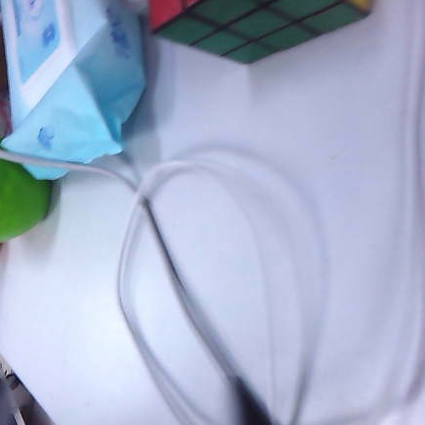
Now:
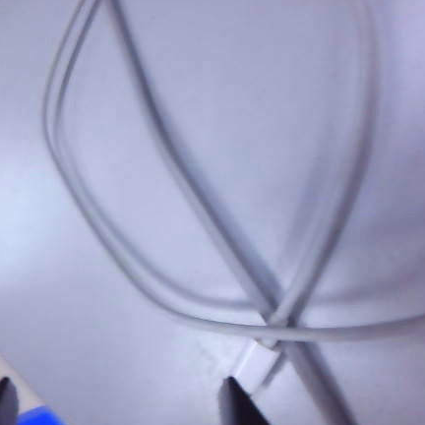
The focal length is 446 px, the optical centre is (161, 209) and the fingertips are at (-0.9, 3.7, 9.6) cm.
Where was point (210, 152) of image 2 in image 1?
[219, 312]
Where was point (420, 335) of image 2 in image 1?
out of view
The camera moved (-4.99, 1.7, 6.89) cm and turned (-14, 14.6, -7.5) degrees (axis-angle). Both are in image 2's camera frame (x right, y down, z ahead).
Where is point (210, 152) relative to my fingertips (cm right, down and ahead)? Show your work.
Same point in image 1: (219, 312)
Lens distortion: small
With the camera's turn undone = (219, 312) rotated by (14, -14.6, 7.5) degrees = (98, 200)
Shift in x = 98 - 210 = -112 px
Pixels from centre = 98 - 161 = -63 px
Depth = (focal length * move right - pixels from centre * move ahead) / shift = (446 * (-4.99) - (-63) * 6.89) / (-112) = (-2225.54 - (-434.07)) / (-112) = -1791.47 / (-112) = 16.0 cm
Right of the camera = (x - centre x) * depth / focal length = (210 - 161) * 16.0 / 446 = 1.8 cm
Down from the camera = (y - centre y) * depth / focal length = (152 - 209) * 16.0 / 446 = -2.0 cm
From the fingertips = (right, down, depth) - fingertips = (1.8, -2.0, 16.0) - (-0.9, 3.7, 9.6) = (2.7, -5.7, 6.4) cm
If I closed now, would that point be between the fingertips? no
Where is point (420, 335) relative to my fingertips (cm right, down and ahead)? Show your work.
Same point in image 1: out of view, so can't triangulate
Estimated depth ~ 12.3 cm
Right of the camera = (x - centre x) * depth / focal length = (420 - 161) * 12.3 / 446 = 7.1 cm
Down from the camera = (y - centre y) * depth / focal length = (335 - 209) * 12.3 / 446 = 3.5 cm
From the fingertips = (right, down, depth) - fingertips = (7.1, 3.5, 12.3) - (-0.9, 3.7, 9.6) = (8.0, -0.2, 2.7) cm
If I closed now, would that point be between the fingertips? no
